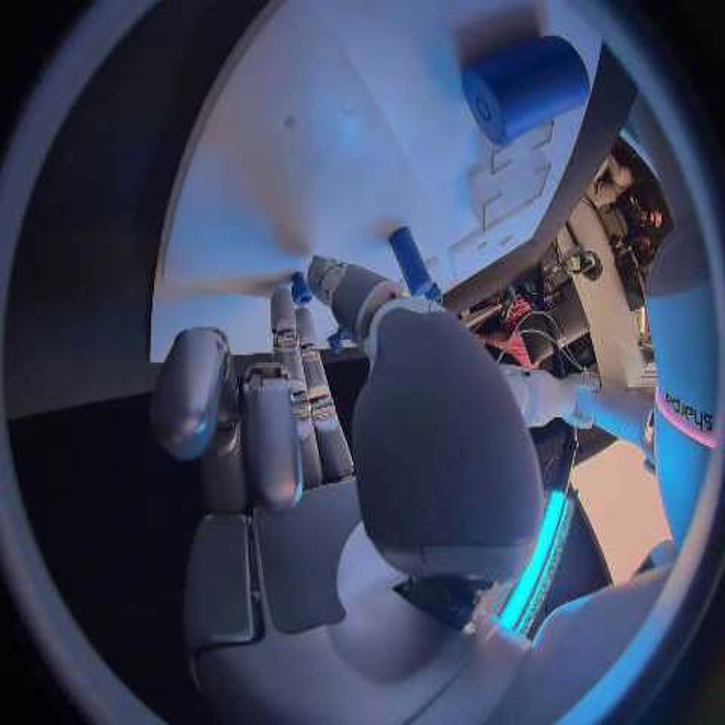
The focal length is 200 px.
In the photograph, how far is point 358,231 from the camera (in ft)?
0.404

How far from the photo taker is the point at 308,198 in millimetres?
86

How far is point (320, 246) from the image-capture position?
121 mm

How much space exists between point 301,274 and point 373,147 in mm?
75

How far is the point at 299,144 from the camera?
6.1 cm

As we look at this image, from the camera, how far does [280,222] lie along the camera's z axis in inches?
3.57

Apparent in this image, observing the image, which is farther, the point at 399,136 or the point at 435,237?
the point at 435,237

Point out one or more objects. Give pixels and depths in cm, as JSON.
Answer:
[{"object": "blue peg", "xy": [410, 262], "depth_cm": 12.4}]

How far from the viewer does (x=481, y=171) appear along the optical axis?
0.102 metres

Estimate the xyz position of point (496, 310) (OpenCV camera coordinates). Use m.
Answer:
(1.162, -0.346, 1.445)

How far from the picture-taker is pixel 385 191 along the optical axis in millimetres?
101

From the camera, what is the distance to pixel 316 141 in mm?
63

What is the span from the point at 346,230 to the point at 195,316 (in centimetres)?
11.3

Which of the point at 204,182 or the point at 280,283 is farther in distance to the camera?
the point at 280,283

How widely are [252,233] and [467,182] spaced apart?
144mm

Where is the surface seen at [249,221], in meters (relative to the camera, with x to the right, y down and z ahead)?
(-0.051, -0.054, 0.081)

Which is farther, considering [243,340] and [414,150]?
[243,340]

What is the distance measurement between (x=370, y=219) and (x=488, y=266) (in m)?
0.321
